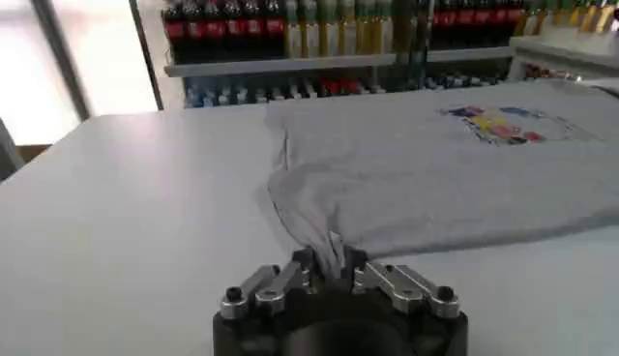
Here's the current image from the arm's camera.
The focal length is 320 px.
(1) Taking 2 feet as the threshold, is point 175,38 beyond it from the camera? Yes or no?
Solution: Yes.
(2) distance from camera to point 402,22? Tell me briefly.
Solution: It's about 3.9 feet away.
(3) Report the depth value at point 53,80. Tell me briefly.
Solution: Roughly 5.8 feet from the viewpoint.
(4) Please tell me the depth of point 118,20 as seen from the camera. Tell me briefly.
Solution: Roughly 5.4 feet from the viewpoint.
(5) what is distance of point 78,115 to the camera
Tell me briefly.
Solution: Roughly 6.1 feet.
